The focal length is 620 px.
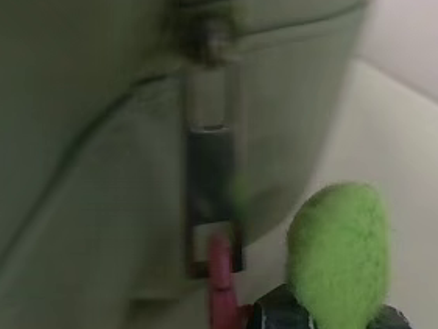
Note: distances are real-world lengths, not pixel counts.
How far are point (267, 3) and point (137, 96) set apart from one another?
2.2 cm

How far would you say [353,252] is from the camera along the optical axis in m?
0.079

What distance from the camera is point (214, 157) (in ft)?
0.317

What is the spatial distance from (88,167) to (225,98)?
2.2 cm

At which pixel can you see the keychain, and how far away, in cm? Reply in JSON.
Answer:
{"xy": [339, 256], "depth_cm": 7.9}

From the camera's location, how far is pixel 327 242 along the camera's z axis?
0.080 m

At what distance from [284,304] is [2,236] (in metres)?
0.036

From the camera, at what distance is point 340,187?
0.279 ft

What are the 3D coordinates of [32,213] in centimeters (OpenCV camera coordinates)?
(-2.3, 0.6, 7.9)

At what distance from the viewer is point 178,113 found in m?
0.090

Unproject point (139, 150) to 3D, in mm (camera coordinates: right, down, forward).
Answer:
(-11, -2, 88)

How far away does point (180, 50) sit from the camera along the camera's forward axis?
0.272ft

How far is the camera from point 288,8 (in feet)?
0.301

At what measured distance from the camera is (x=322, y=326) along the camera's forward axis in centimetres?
7.6

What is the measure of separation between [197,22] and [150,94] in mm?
11

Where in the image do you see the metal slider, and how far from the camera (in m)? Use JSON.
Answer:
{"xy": [205, 174], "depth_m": 0.098}
